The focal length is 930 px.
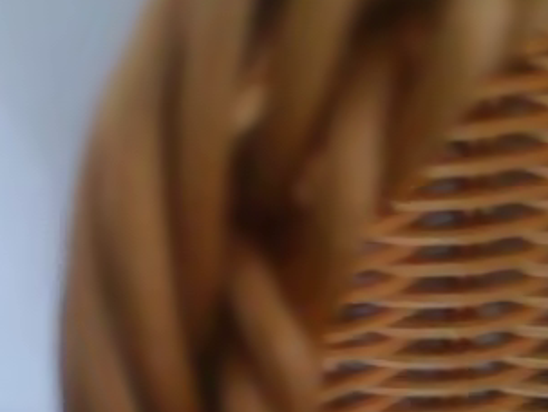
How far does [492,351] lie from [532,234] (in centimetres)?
2.4

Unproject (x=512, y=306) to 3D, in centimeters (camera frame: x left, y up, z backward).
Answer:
(-4.3, -1.9, -17.4)

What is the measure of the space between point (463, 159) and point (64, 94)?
6.8 cm

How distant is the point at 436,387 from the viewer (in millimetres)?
176

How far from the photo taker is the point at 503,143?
0.162m

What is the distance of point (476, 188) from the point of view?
163mm

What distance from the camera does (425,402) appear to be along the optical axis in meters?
0.177

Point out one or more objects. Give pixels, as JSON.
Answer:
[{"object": "basket", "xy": [216, 383]}]

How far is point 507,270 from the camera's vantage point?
17.1 cm

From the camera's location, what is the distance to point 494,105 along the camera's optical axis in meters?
0.158

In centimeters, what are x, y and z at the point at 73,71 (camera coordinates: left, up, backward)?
(3.2, 2.1, -14.5)

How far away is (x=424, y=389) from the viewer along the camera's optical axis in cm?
17.6

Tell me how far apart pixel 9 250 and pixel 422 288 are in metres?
0.073

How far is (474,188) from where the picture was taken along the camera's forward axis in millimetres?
163
